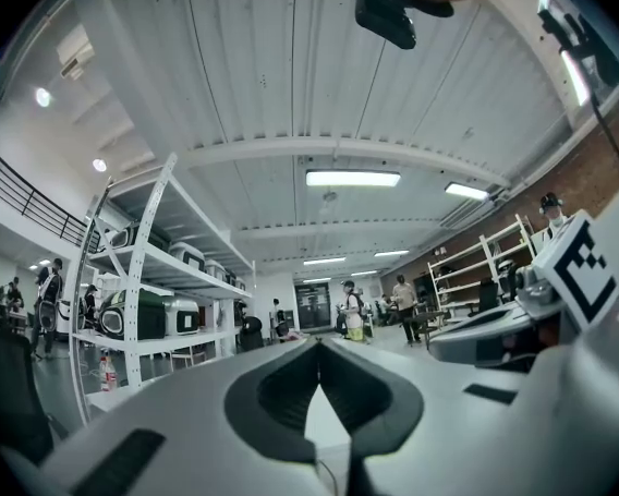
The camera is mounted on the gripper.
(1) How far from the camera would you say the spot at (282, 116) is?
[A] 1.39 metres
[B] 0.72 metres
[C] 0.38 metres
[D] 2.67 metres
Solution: [A] 1.39 metres
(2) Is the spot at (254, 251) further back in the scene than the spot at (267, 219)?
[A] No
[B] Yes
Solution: [B] Yes
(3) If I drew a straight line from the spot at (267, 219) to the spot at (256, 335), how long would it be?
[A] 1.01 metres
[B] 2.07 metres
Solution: [B] 2.07 metres
